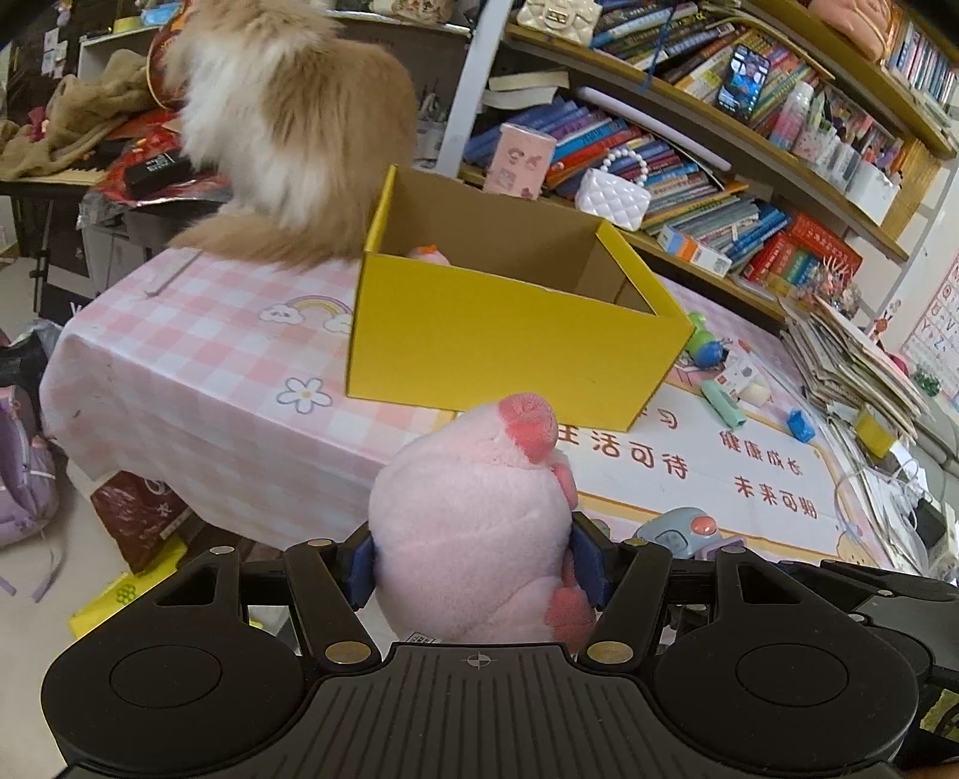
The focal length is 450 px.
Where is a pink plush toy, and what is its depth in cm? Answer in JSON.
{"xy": [467, 527], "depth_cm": 11.4}
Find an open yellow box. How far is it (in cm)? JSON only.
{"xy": [503, 353], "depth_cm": 31.6}
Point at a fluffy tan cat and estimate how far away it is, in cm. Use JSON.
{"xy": [287, 119], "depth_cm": 35.4}
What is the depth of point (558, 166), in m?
0.744
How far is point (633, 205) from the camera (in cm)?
71.6
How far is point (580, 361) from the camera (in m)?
0.326
